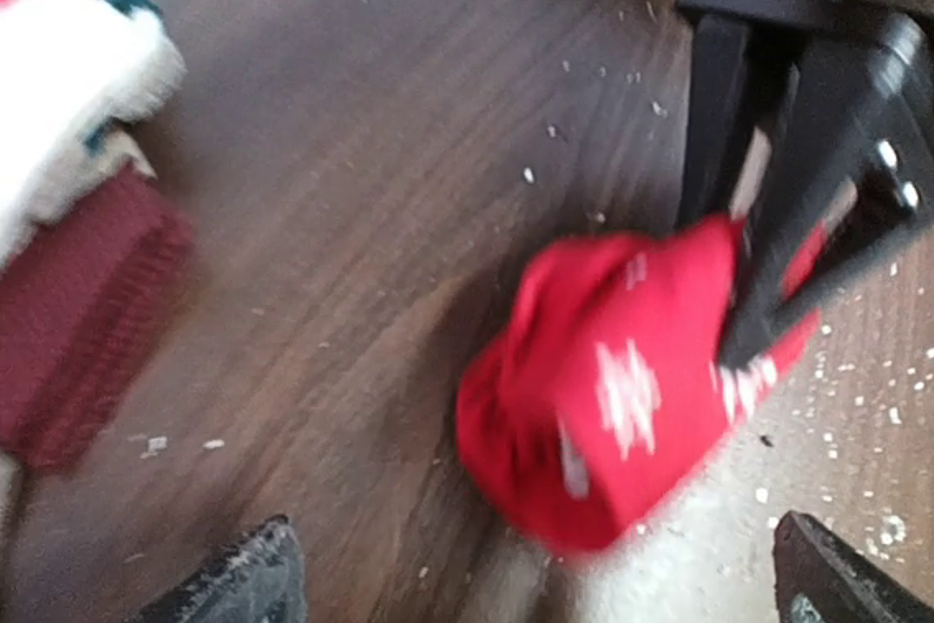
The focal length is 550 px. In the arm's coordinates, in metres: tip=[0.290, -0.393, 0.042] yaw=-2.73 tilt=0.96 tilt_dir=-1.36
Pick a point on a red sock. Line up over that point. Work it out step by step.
Red sock: pixel (597, 401)
Where the gripper would land: (501, 551)
Error right in the picture ≈ 0.005 m
Error up in the picture ≈ 0.025 m
Picture right, in the arm's axes = (cos(yaw), sin(yaw)) = (cos(-2.73), sin(-2.73)) = (-0.916, -0.400)
Picture up, in the arm's axes = (-sin(yaw), cos(yaw)) = (0.400, -0.916)
Move = error right · picture right + error up · picture up = 0.005 · (-0.916, -0.400) + 0.025 · (0.400, -0.916) = (0.005, -0.025) m
New position = tip + move = (0.290, -0.393) + (0.005, -0.025) = (0.295, -0.418) m
Length of the move = √(0.005² + (-0.025)²) = 0.025 m
Lined up before moving (within 0.02 m)? 0.025 ≥ 0.02, so no
